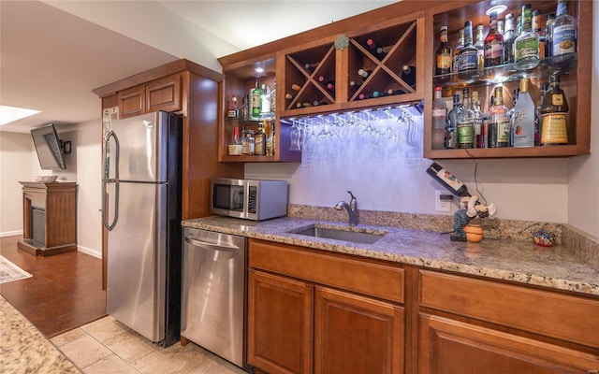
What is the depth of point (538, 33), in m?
1.37
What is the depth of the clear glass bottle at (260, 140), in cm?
228.9
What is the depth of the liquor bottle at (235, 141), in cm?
235.2
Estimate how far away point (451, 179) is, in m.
1.68
